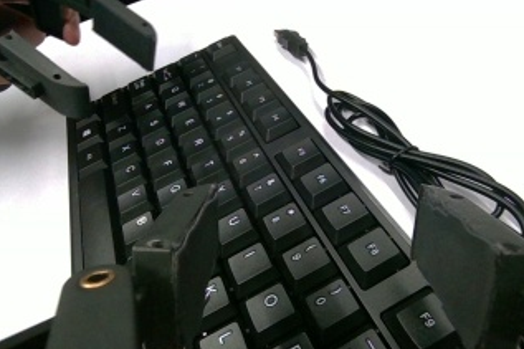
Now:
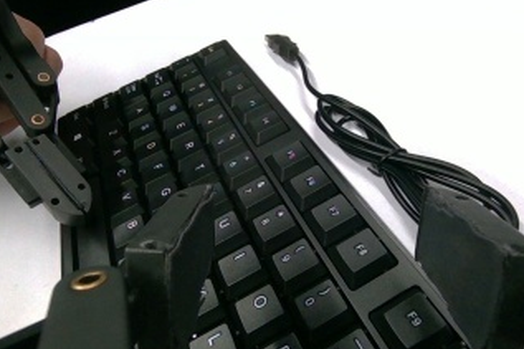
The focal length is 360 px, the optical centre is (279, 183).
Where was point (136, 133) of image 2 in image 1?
[144, 129]
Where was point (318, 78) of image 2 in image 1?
[326, 74]
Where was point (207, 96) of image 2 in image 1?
[216, 92]
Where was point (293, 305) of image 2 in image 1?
[304, 304]
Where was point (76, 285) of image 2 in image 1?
[85, 283]
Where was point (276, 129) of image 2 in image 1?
[286, 126]
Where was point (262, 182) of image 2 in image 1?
[272, 180]
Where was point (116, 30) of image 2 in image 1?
hidden
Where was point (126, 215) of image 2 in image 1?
[135, 212]
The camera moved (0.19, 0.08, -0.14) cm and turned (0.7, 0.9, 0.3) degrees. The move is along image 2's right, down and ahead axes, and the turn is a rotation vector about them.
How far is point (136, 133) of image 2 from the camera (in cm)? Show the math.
Match in image 1: (144, 129)
Lens distortion: small
Corrected for the turn = (144, 129) rotated by (-0.7, -0.9, -0.3) degrees = (137, 134)
Disparity in x = 137 − 136 = 1 px, too small to triangulate
Estimated depth ≈ 20.4 cm
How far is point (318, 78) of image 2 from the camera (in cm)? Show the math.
Match in image 1: (326, 74)
Lens distortion: small
Corrected for the turn = (326, 74) rotated by (-0.7, -0.9, -0.3) degrees = (320, 79)
Disparity in x = 320 − 318 = 2 px, too small to triangulate
Estimated depth ≈ 23.4 cm
